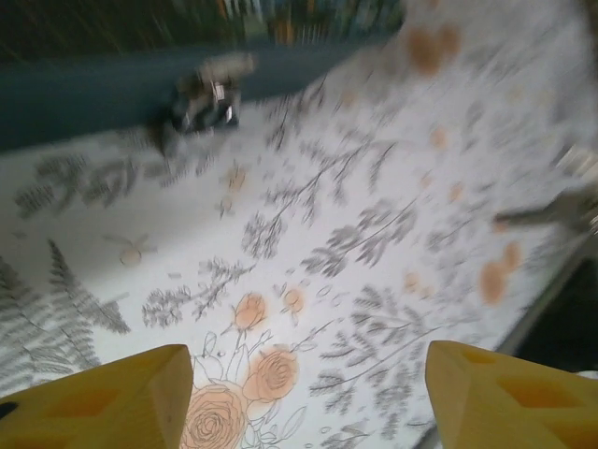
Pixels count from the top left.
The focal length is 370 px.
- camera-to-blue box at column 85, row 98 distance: 10.8cm
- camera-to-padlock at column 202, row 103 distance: 14.0cm
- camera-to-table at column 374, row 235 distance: 24.4cm
